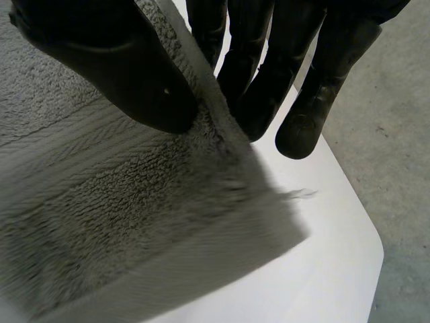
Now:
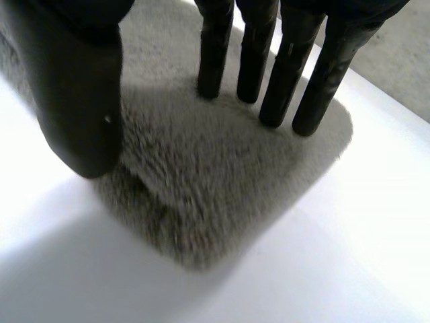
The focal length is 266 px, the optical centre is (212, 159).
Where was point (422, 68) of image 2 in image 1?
[342, 100]
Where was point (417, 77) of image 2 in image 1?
[336, 107]
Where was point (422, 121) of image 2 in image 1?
[325, 146]
